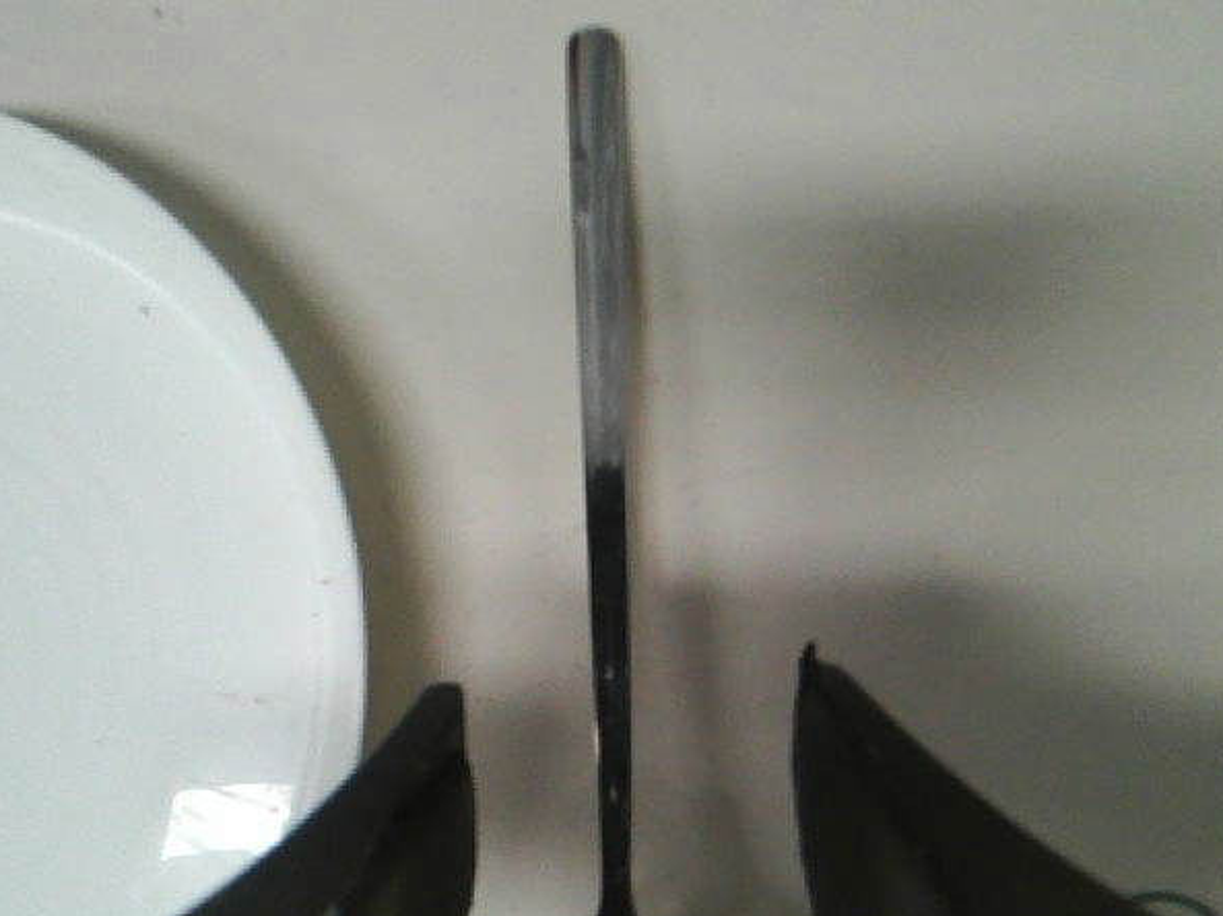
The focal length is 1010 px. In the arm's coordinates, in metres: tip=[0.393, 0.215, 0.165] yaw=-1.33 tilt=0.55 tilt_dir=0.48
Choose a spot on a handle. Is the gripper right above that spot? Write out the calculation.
Handle: at (607, 411)
Spot straight below the gripper: (681, 721)
Error right in the image: about -0.010 m
Error up in the image: about 0.050 m
Image right, in the arm's axes = (cos(yaw), sin(yaw)) = (cos(-1.33), sin(-1.33)) = (0.238, -0.971)
Image up, in the arm's axes = (-sin(yaw), cos(yaw)) = (0.971, 0.238)
Move = error right * image right + error up * image up = -0.010 * (0.238, -0.971) + 0.050 * (0.971, 0.238) = (0.046, 0.022) m
Goal = tip + move = (0.393, 0.215) + (0.046, 0.022) = (0.439, 0.237) m
Distance to move = sqrt(0.046^2 + 0.022^2) = 0.051 m
Lined up (within 0.02 m)? 0.051 >= 0.02, so no
